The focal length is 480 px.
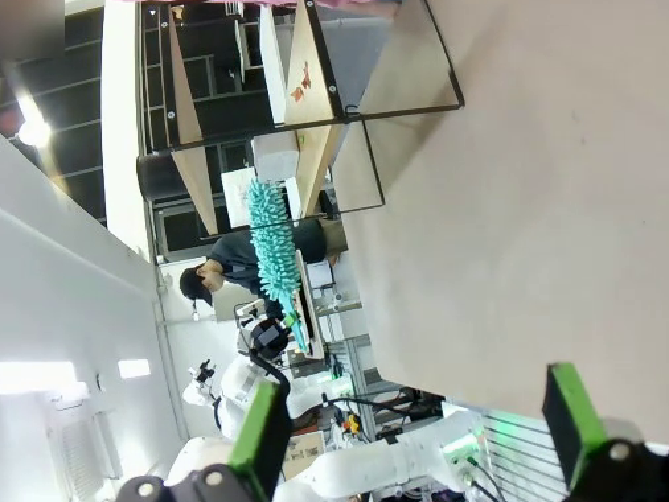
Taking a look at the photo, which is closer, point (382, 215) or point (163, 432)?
point (382, 215)

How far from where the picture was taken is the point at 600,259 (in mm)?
354

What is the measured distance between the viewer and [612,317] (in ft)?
1.146

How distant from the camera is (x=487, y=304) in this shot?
0.577 metres

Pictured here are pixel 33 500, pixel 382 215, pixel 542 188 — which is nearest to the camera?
pixel 542 188

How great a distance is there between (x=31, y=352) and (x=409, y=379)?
247.6 cm

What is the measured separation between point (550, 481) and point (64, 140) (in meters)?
5.690

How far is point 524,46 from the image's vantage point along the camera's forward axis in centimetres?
38.9

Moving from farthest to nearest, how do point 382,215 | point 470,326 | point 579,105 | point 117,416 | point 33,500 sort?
point 117,416, point 33,500, point 382,215, point 470,326, point 579,105

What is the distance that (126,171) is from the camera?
5032 mm

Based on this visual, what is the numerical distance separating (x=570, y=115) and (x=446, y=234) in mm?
320

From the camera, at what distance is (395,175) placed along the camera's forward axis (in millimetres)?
821

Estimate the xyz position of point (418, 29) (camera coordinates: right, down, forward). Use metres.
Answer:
(0.112, -0.304, 0.595)

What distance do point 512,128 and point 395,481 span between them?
2.741 feet

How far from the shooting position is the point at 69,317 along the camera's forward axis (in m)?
3.073

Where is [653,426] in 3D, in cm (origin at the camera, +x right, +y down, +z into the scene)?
(25.9, 14.5, 30.7)

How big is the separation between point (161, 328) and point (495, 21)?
5.396 m

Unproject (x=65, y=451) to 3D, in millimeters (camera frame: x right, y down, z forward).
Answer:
(-1705, 1252, 2468)

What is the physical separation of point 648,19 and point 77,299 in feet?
12.467

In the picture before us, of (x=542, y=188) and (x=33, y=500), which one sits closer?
(x=542, y=188)

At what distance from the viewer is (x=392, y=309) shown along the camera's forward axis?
1014 millimetres

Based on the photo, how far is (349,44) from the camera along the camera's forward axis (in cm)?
331.6

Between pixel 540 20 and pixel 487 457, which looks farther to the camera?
pixel 487 457
